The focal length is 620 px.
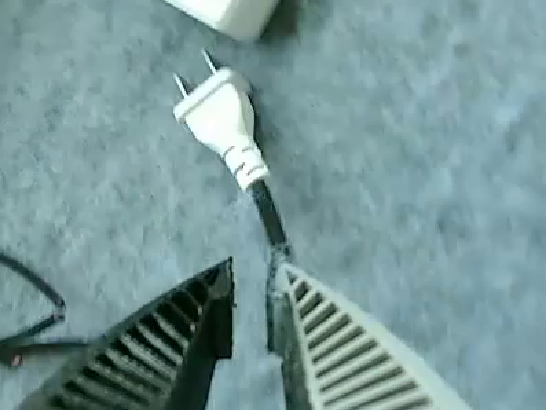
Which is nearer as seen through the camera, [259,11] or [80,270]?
[259,11]

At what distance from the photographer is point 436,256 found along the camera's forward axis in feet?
0.575

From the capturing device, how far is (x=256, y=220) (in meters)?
0.198

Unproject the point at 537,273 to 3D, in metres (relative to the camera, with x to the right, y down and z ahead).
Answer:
(0.069, 0.018, 0.165)

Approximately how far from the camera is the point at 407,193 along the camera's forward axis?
0.179 metres

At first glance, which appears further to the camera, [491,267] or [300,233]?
[300,233]

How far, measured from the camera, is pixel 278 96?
0.195 meters

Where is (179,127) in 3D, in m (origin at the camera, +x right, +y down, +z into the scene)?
(-0.032, -0.027, 0.211)

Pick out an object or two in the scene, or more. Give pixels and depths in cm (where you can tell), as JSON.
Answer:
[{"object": "black cord", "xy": [263, 211]}, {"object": "grey carpet", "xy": [505, 66], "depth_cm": 16.7}]

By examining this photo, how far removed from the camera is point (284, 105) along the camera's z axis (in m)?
0.194

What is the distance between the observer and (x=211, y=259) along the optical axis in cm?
20.6

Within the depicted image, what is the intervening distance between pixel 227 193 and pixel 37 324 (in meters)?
0.097

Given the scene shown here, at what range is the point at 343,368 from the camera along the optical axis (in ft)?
0.322

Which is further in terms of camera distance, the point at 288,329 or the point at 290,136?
the point at 290,136

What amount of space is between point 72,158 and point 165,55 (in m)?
0.054

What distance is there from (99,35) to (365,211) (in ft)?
0.391

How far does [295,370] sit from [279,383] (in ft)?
0.318

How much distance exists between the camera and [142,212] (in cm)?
21.7
